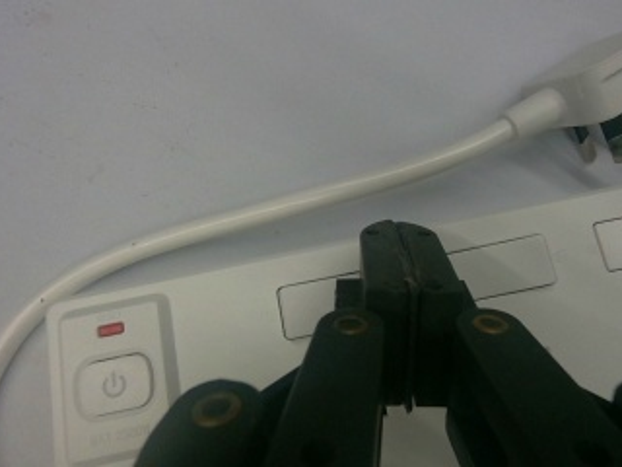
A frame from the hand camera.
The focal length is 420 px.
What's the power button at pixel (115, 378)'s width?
1.8 centimeters

